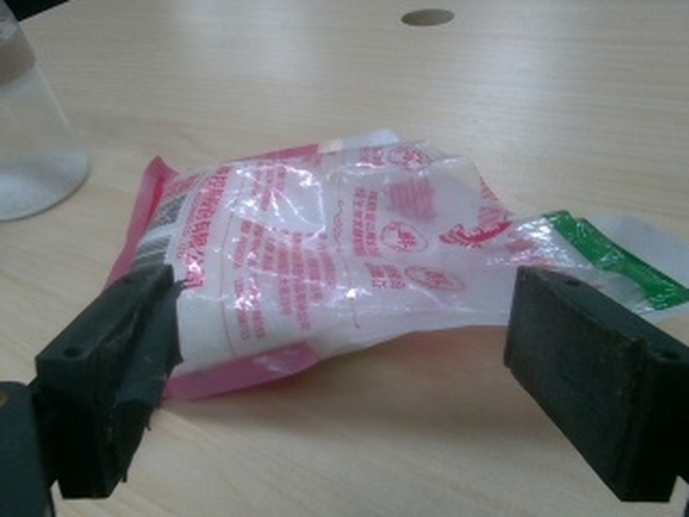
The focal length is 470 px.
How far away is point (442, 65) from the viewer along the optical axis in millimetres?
382

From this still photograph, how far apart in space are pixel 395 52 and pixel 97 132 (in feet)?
0.834

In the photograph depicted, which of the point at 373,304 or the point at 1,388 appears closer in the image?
the point at 1,388

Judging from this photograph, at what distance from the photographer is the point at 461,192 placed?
0.210 meters

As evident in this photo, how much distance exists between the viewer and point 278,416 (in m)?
0.173

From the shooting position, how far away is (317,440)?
16.5 cm

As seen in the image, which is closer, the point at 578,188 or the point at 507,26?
the point at 578,188

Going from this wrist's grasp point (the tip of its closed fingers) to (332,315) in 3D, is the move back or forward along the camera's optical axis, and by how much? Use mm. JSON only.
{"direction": "forward", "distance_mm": 41}

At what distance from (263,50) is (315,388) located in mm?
364

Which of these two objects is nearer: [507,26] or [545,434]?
[545,434]

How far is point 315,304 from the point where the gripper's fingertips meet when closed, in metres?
0.044

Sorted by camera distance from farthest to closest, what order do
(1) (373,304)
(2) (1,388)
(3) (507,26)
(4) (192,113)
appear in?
(3) (507,26) → (4) (192,113) → (1) (373,304) → (2) (1,388)

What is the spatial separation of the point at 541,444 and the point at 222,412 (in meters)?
0.112

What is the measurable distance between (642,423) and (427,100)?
0.994 feet

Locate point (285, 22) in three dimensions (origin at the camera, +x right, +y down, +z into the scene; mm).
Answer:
(-63, -250, 491)

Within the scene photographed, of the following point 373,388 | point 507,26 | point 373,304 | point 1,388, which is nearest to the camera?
point 1,388

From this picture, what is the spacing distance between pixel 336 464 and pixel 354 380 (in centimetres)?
3.3

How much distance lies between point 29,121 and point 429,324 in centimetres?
25.3

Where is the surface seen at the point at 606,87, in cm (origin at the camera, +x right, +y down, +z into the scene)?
(17.7, -11.7, 33.7)

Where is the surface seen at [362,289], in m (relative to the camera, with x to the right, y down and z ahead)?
(0.006, 0.010, 0.158)

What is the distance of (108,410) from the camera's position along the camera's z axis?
0.213 feet

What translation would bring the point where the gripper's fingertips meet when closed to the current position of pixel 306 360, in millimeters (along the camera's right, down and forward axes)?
(-11, 28, 46)

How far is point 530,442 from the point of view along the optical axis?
6.42 inches

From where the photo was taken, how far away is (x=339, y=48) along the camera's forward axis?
42.6cm

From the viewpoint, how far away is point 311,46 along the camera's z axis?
434 millimetres

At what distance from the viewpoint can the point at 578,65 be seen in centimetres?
36.3

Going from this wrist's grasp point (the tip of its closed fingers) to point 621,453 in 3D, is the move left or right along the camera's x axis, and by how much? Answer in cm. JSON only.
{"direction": "right", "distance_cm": 4.4}
